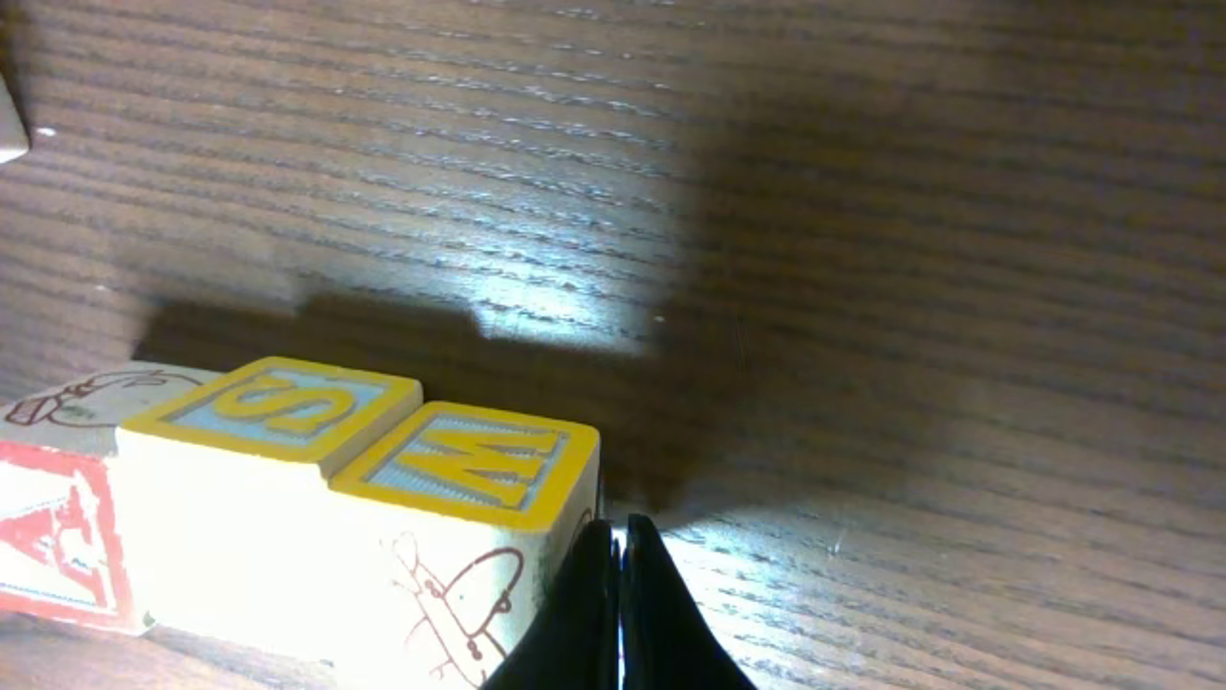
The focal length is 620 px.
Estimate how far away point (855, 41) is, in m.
0.075
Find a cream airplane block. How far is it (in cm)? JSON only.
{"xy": [466, 495], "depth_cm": 7.8}
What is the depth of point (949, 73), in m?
0.074
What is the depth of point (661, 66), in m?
0.081
